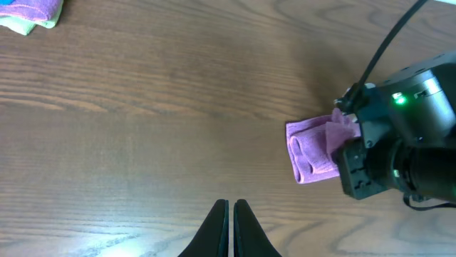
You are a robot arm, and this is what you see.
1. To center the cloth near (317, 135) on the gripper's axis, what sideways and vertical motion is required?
right 15.6 centimetres / down 11.9 centimetres
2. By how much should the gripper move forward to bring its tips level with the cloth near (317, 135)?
approximately 29.6 centimetres
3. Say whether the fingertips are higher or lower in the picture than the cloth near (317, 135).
lower
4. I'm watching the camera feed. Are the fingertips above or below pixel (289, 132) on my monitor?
below
